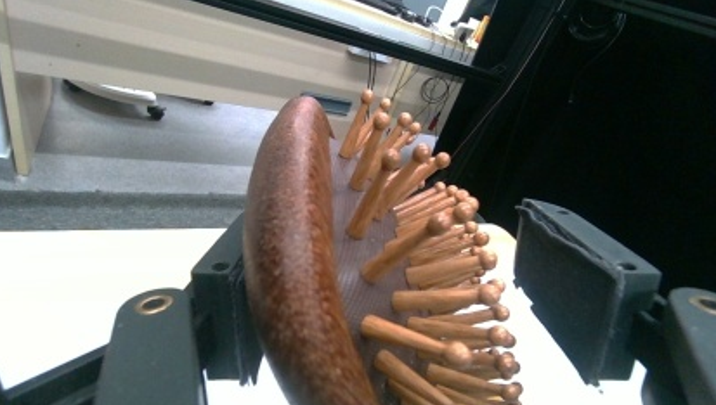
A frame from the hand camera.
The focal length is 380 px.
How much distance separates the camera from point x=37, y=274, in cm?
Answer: Point x=37, y=274 sits 25.9 centimetres from the camera.
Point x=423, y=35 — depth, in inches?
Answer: From where the picture was taken, point x=423, y=35 is about 54.7 inches away.
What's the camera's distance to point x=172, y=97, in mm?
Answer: Measured from the camera, point x=172, y=97 is 1873 millimetres away.
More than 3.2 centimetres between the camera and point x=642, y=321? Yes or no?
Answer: yes
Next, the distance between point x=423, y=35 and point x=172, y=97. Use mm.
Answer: Point x=423, y=35 and point x=172, y=97 sit about 1264 millimetres from each other.
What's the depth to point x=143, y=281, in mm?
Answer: Point x=143, y=281 has a depth from the camera of 281 millimetres.
